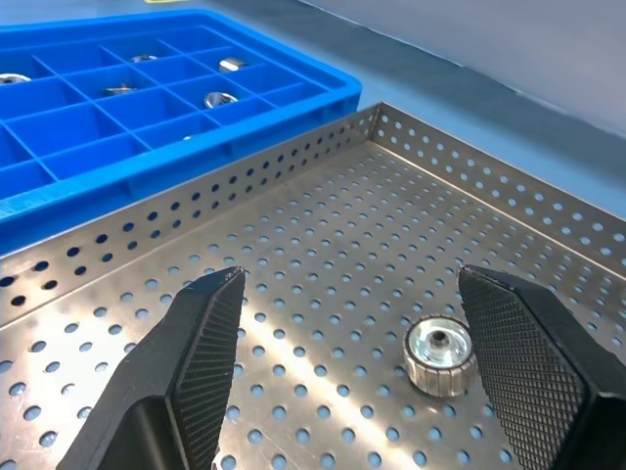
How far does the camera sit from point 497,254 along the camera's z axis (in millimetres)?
304

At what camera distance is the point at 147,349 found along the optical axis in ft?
0.217

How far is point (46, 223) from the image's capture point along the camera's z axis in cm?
21.1

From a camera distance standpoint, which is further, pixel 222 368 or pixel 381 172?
pixel 381 172

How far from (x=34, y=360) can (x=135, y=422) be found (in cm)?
18.6

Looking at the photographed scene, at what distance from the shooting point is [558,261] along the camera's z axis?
305mm

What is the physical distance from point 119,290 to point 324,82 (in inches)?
10.70

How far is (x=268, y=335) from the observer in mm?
227

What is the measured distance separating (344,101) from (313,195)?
9.7 cm

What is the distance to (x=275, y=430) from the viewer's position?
7.43 inches

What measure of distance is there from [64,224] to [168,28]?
334 mm

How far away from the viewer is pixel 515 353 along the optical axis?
7.5cm

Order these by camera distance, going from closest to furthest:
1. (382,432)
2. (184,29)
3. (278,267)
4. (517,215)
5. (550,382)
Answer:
(550,382)
(382,432)
(278,267)
(517,215)
(184,29)

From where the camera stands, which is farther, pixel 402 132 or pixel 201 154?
pixel 402 132

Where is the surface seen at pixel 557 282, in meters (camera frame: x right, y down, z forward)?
(0.188, 0.036, 0.288)

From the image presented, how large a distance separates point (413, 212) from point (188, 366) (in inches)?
11.49

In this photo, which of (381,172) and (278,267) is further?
(381,172)

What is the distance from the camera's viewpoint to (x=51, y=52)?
36.7 cm

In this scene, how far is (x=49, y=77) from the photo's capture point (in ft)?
1.069

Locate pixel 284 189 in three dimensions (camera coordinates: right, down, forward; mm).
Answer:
(-20, -39, 333)

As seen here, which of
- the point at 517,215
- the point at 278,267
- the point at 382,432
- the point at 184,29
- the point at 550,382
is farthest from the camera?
the point at 184,29

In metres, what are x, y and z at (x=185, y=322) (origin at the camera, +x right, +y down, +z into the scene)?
(-0.022, 0.016, 0.071)

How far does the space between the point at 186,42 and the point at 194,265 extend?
0.338m
